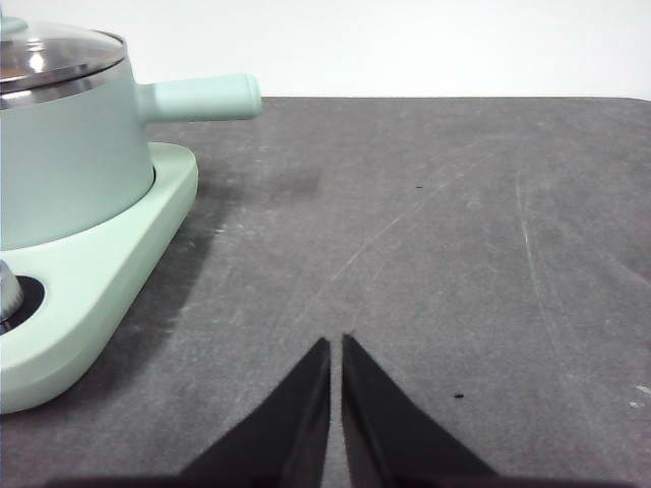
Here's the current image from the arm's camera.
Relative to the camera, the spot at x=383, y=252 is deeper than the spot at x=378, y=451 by 0.28 metres.
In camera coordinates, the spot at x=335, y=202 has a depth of 0.42 metres.
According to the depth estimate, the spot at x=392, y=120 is 0.60 metres from the camera.
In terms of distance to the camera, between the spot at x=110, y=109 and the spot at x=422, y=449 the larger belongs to the spot at x=110, y=109.
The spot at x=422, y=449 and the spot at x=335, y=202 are 0.36 metres apart.
